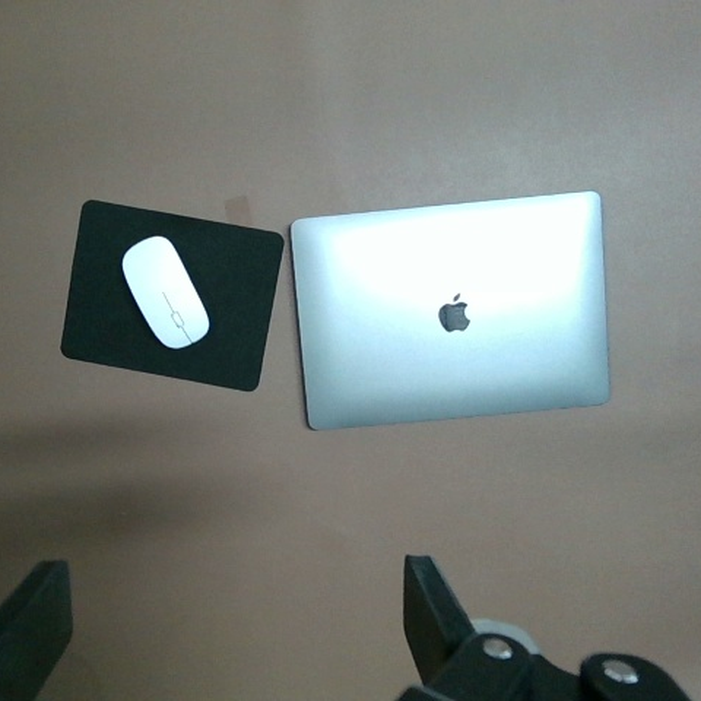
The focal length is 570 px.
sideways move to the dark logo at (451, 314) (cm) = 18.3 right
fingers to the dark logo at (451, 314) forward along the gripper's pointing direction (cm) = 40.3
